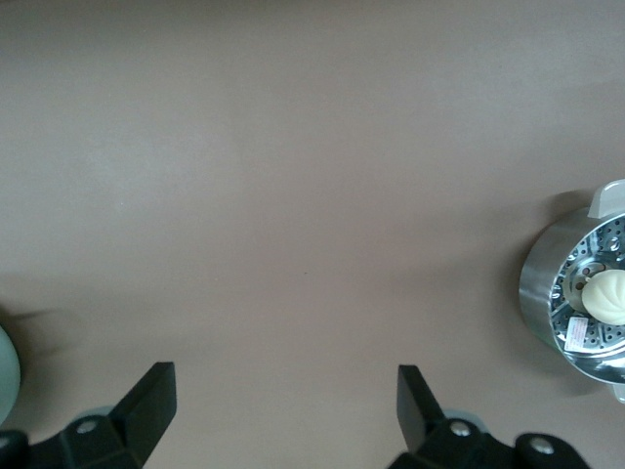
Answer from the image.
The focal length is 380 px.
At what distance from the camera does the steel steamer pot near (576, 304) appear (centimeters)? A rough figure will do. About 56 centimeters.
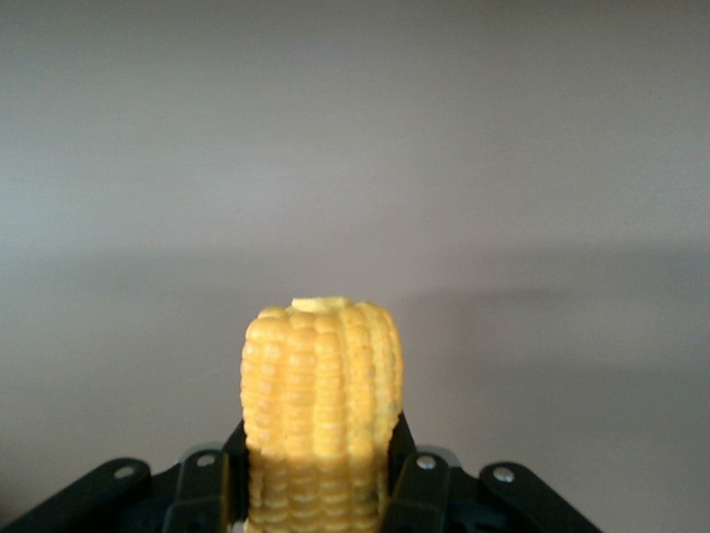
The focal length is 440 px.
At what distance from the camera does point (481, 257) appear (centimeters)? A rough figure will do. About 25 centimeters.
